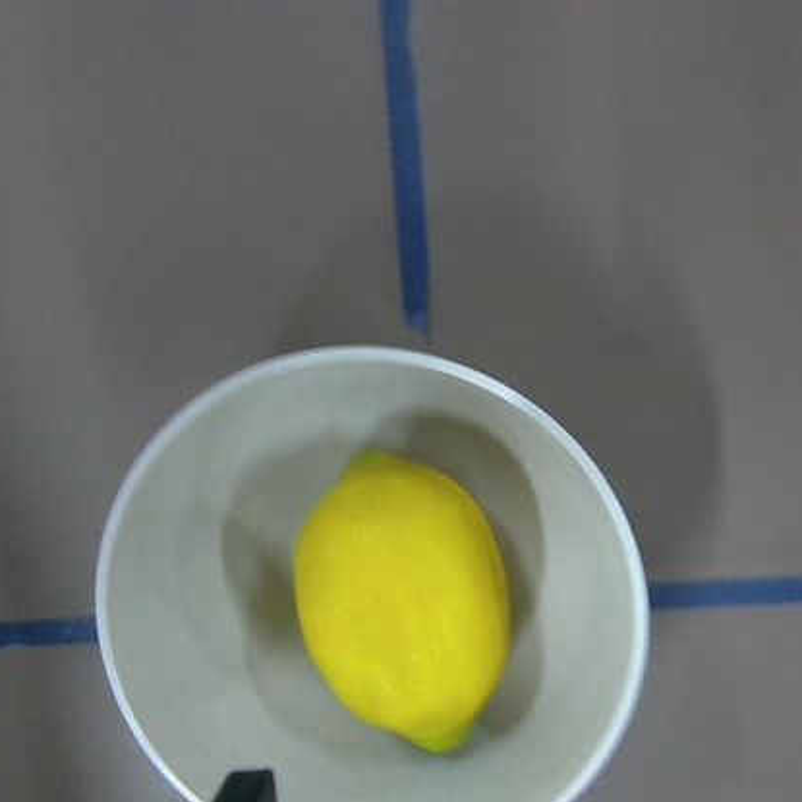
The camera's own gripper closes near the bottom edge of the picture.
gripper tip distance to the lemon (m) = 0.104
